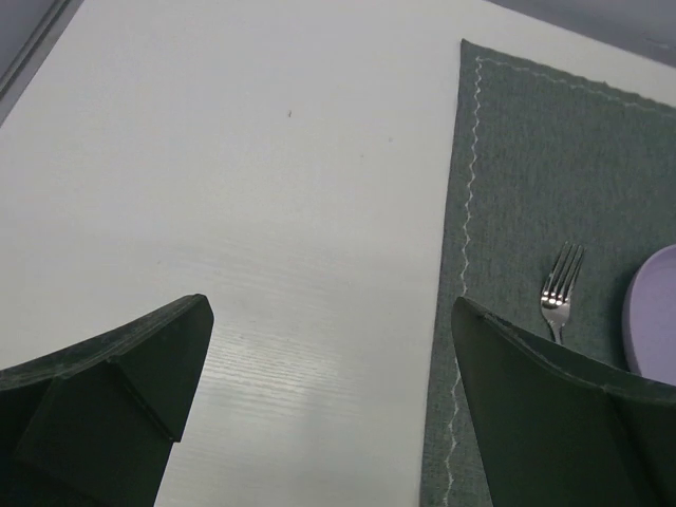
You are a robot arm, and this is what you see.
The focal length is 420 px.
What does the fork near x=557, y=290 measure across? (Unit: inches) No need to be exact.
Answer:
Maybe 1in.
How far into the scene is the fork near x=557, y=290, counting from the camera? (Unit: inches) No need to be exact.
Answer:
Roughly 14in.
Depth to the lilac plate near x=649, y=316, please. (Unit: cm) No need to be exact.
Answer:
Close to 35cm.
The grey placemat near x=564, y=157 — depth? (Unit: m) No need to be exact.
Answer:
Roughly 0.41m from the viewpoint.
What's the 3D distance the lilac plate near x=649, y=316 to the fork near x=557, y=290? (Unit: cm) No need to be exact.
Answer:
Just about 9cm.
